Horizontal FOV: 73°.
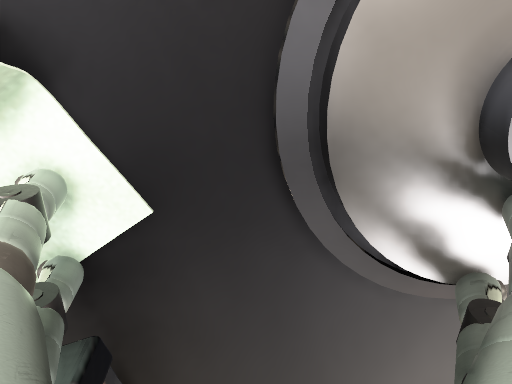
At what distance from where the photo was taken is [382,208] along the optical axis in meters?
0.121

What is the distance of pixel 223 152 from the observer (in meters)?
0.132

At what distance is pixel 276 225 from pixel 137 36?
0.282ft

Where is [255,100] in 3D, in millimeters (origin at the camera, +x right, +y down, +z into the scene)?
(0, -33, 125)

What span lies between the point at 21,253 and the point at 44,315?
0.135ft

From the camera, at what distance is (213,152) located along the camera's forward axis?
0.431 ft

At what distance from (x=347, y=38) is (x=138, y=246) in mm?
110

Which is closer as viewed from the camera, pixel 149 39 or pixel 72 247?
pixel 149 39

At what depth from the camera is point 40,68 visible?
0.117 meters

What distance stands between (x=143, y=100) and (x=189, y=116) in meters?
0.017

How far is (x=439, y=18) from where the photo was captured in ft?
0.320

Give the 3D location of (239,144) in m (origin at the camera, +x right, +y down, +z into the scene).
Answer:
(-0.006, -0.018, 0.131)

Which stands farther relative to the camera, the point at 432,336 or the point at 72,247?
the point at 432,336

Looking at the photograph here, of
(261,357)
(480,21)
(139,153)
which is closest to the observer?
(480,21)

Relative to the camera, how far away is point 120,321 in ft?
0.518

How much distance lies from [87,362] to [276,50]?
0.430 ft

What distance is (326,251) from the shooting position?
0.151 m

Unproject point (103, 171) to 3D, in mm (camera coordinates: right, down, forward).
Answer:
(-57, -8, 130)

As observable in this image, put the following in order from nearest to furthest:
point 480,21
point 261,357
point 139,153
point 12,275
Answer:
point 12,275 < point 480,21 < point 139,153 < point 261,357

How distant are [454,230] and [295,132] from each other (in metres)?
0.066

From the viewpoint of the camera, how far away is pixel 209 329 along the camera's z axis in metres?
0.163

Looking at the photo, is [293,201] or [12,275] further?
[293,201]

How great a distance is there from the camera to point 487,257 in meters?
0.131
